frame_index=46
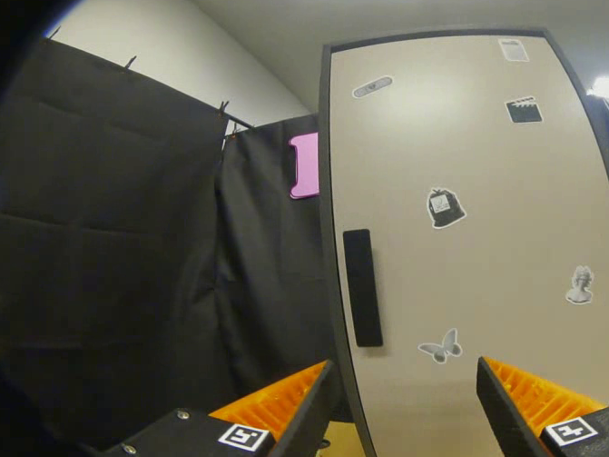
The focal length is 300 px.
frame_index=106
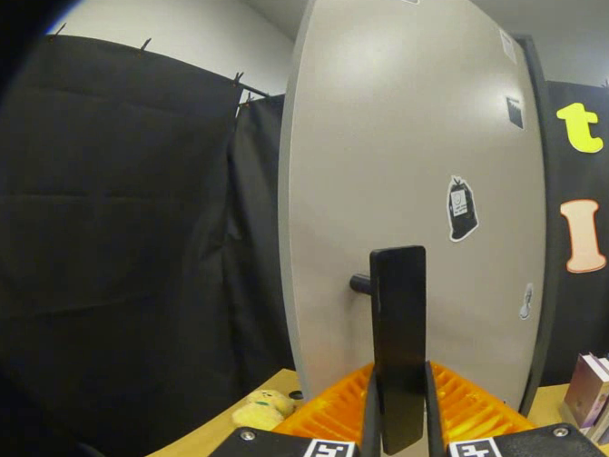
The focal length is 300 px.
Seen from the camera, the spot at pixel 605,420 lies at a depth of 23cm.
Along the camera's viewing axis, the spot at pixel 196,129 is 115cm out.
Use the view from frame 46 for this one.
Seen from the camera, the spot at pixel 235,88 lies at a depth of 177cm.
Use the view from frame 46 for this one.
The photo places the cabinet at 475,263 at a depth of 24cm.
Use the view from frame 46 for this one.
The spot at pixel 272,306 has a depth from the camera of 100cm.
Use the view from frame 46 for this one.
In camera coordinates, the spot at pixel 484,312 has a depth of 23cm.
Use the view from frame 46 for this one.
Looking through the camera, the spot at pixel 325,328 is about 94cm away.
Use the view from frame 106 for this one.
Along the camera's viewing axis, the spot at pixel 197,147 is 116cm out.
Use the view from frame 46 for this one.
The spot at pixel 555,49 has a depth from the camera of 21cm.
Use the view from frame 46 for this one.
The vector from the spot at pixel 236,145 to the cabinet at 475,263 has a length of 130cm.
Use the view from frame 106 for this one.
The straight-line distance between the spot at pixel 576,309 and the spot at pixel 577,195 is 51cm.
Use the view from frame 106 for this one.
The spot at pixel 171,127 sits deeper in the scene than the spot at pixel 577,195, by 30cm.
